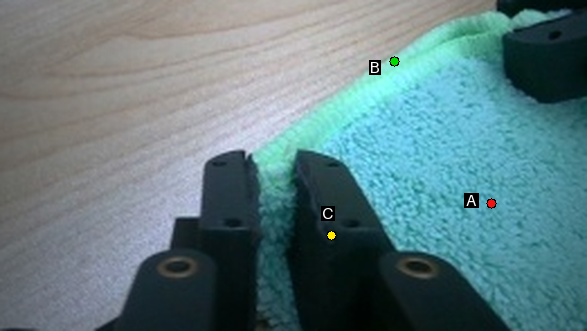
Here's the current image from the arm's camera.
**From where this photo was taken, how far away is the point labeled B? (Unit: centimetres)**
The point labeled B appears at a camera distance of 14.0 cm.

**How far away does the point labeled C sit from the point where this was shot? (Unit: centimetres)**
The point labeled C is at a depth of 7.7 cm.

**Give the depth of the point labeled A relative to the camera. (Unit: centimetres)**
The distance from the camera to the point labeled A is 11.5 cm.

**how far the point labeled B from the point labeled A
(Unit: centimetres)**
Measured point to point, the point labeled B and the point labeled A are 4.8 cm apart.

